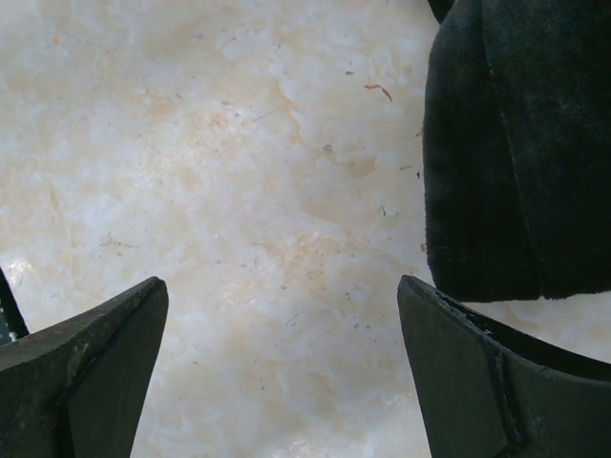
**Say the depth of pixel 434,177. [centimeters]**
~19.8 cm

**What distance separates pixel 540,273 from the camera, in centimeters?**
~17.7 cm

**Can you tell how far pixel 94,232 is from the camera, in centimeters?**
~30.7 cm

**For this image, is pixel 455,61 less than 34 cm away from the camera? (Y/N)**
Y

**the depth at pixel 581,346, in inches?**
~9.9 in

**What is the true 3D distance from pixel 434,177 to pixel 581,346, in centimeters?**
~15.3 cm

